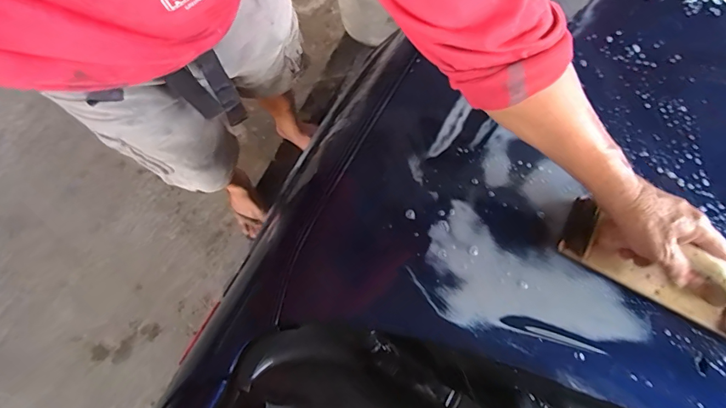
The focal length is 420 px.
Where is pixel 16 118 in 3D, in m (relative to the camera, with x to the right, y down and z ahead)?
(-1.710, -0.435, 2.215)

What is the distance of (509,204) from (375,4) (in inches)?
37.17

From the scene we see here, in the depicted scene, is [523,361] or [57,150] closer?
[523,361]

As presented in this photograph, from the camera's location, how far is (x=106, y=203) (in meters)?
2.000

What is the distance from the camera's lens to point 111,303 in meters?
1.922

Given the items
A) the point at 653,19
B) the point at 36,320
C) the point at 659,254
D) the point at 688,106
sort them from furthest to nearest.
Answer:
1. the point at 36,320
2. the point at 653,19
3. the point at 688,106
4. the point at 659,254

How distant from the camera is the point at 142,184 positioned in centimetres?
200.4

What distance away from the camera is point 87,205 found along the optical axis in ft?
6.654

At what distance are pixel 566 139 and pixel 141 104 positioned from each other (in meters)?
0.553

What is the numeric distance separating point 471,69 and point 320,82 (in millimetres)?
1262

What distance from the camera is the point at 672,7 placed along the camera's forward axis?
0.723 meters

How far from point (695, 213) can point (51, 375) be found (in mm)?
2289

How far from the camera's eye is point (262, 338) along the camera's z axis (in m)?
0.494

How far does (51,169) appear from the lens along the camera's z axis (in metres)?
2.093

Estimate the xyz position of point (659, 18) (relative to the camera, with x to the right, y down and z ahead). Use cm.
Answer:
(52.5, -32.7, 68.7)

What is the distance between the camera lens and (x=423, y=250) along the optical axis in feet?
1.678

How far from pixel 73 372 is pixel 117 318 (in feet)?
0.830

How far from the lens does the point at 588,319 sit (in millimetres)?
480

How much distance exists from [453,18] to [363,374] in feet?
1.272

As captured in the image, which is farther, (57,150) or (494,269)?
(57,150)

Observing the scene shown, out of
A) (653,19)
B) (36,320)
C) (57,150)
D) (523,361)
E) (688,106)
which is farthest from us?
(57,150)

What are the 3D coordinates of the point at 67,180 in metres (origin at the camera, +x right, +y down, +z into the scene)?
(-1.363, -0.113, 2.065)
